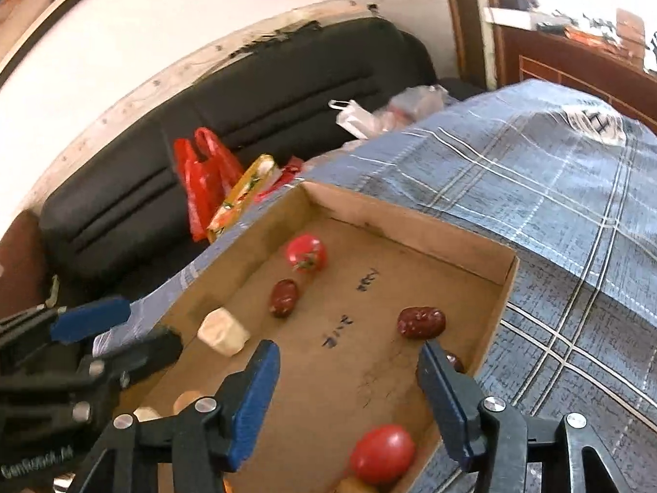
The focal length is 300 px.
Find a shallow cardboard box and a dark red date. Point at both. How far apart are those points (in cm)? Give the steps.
Shallow cardboard box: at (346, 380), depth ≈ 18.4 cm
Dark red date: at (284, 297), depth ≈ 21.8 cm
Offset in the image plane ≈ 6.9 cm
Depth offset = 21.8 - 18.4 = 3.4 cm
Total distance = sqrt(offset in the image plane^2 + depth offset^2) = sqrt(6.9^2 + 3.4^2) = 7.7 cm
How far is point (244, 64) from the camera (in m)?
0.847
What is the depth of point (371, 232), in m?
0.260
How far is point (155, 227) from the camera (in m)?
0.949
